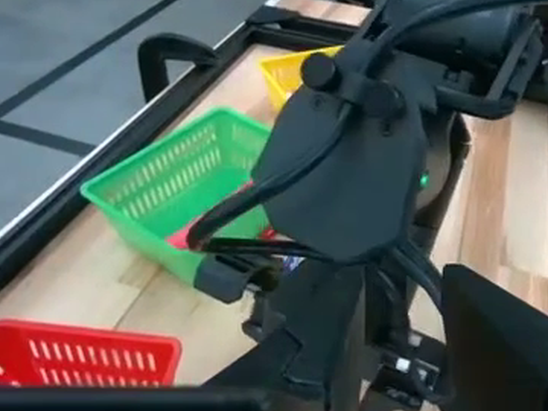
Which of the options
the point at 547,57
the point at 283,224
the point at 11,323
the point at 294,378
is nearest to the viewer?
the point at 294,378

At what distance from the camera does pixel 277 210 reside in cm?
19.3

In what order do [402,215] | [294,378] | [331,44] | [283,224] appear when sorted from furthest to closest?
[331,44] > [283,224] > [402,215] > [294,378]

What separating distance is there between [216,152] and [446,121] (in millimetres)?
307

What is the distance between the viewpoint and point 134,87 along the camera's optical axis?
2.309m

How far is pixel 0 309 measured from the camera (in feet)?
1.282

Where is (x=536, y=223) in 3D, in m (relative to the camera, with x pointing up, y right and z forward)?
(-0.017, 0.245, 0.428)

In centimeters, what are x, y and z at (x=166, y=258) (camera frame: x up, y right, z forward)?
(-3.8, -7.5, 37.4)

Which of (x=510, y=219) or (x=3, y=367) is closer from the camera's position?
(x=3, y=367)

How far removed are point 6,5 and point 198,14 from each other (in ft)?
3.356

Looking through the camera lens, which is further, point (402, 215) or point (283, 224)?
point (283, 224)

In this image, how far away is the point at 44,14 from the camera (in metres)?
2.874

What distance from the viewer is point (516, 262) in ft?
1.295

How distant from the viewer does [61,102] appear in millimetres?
2228

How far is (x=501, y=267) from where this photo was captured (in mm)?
393

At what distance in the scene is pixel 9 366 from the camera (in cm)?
32.0

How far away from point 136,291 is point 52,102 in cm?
206.1

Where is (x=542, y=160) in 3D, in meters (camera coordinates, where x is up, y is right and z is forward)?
(0.049, 0.290, 0.494)

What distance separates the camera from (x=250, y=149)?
0.474 metres

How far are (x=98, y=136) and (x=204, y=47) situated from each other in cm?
155.8

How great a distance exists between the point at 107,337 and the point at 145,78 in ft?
1.397

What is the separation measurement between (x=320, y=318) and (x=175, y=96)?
0.528 metres

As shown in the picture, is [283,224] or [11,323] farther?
[11,323]
